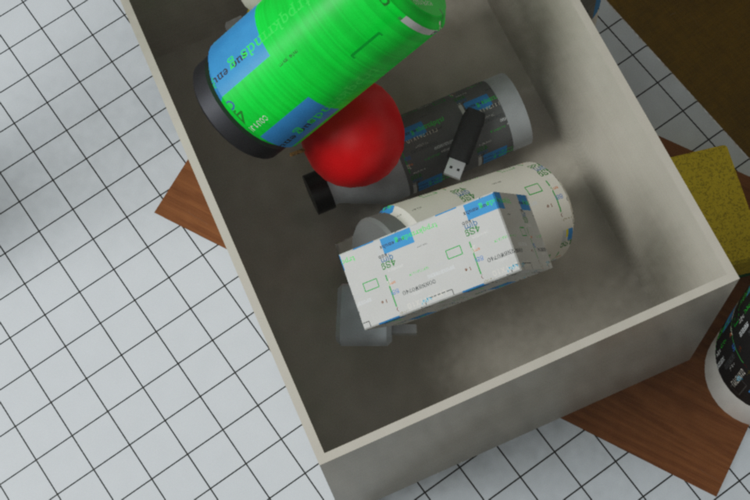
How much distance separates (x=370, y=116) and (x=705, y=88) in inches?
37.09

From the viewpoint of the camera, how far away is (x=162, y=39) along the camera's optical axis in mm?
1006

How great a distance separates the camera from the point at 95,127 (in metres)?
1.01

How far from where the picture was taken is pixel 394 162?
2.905ft

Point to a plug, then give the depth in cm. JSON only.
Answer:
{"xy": [464, 142], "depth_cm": 92.2}

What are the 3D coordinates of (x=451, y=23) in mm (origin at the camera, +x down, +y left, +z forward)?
(-171, -58, 1023)

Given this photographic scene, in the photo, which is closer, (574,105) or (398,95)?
(574,105)

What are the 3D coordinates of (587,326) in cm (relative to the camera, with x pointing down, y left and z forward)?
(5.3, -14.7, 93.5)

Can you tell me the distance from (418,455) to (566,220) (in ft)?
0.60

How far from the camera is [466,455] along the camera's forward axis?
89.6cm

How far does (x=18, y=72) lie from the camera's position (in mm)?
1032

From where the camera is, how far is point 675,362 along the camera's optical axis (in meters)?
0.91

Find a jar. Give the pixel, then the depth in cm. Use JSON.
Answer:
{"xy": [304, 65], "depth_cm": 78.9}

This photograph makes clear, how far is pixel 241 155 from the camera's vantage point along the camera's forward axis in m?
0.99

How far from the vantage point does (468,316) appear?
3.090 feet

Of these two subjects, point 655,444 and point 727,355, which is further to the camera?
point 655,444

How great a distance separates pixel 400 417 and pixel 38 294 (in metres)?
0.28

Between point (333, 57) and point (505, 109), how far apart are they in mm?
192

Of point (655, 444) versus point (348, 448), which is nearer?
point (348, 448)
